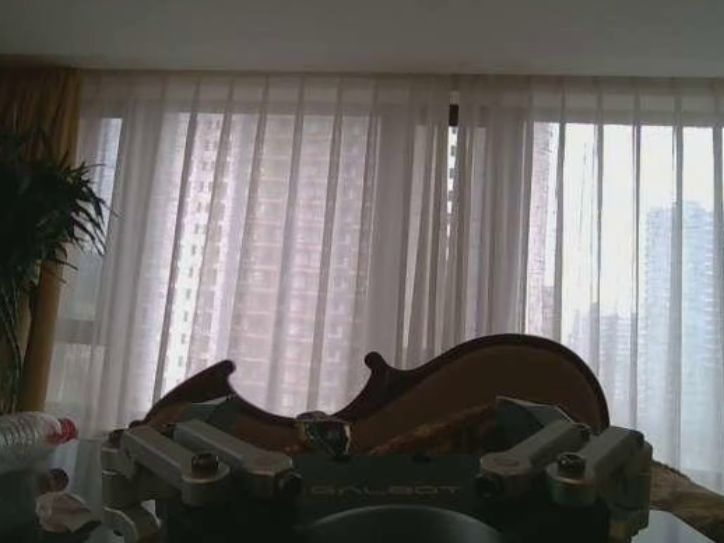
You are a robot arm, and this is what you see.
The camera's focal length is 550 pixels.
Report the depth value at point (288, 301). Measure in m. Round it. Answer in JSON.
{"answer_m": 2.6}
Report the depth value at point (538, 175). Measure in m. Round it. Answer in JSON.
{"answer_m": 2.6}
Report the depth value at point (7, 279). Measure in m. Round it. Answer in JSON.
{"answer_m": 2.0}
